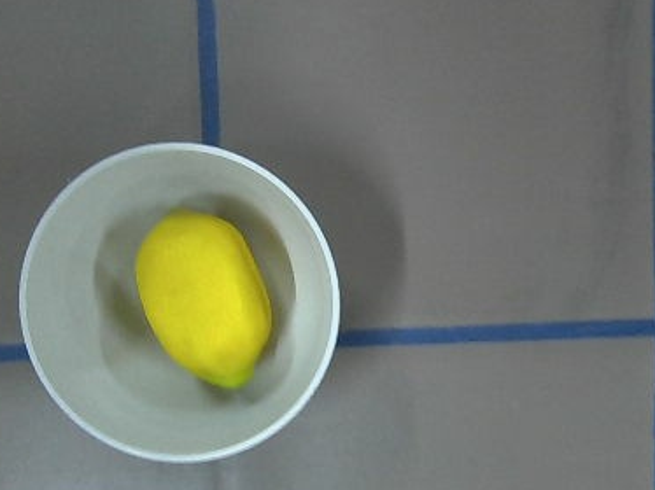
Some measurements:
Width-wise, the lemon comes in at 5.8 centimeters.
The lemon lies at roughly 39.5 centimeters from the camera.
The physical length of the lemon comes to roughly 9.3 centimeters.
